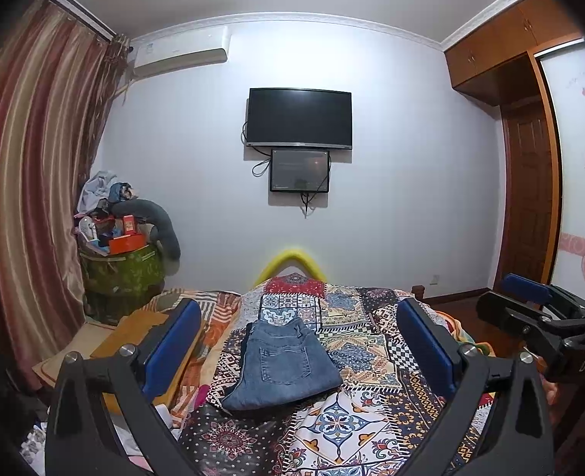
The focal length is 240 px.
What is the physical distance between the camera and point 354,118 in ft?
5.112

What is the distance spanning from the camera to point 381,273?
71.08 inches

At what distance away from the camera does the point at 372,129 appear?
157.8 centimetres

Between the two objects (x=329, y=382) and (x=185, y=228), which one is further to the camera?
(x=185, y=228)

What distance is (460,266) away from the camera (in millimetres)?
1855

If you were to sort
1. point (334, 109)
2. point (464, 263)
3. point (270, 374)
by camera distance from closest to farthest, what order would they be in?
point (270, 374)
point (334, 109)
point (464, 263)

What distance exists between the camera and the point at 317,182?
156.2 centimetres

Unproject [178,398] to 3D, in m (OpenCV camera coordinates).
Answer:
(-0.314, 0.438, 0.476)

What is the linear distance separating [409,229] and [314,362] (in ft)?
5.235

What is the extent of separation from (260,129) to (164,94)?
938mm

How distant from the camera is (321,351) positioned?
0.500 meters

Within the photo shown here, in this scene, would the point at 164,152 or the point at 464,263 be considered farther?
the point at 464,263

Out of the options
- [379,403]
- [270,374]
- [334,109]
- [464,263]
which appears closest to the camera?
[379,403]

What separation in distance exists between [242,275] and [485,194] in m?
2.391

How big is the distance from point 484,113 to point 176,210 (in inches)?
119.73

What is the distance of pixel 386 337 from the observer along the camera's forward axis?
0.624 meters

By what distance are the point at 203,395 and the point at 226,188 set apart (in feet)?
4.629

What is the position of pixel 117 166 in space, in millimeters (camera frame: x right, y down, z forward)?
(-1479, -590, 1516)

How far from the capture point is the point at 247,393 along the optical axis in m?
0.403

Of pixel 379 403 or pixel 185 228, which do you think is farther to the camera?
pixel 185 228

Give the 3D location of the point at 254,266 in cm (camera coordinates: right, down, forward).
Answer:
(-28.4, 21.5, 173.3)

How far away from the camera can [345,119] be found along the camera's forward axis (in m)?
1.482

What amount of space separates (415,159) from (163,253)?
82.36 inches
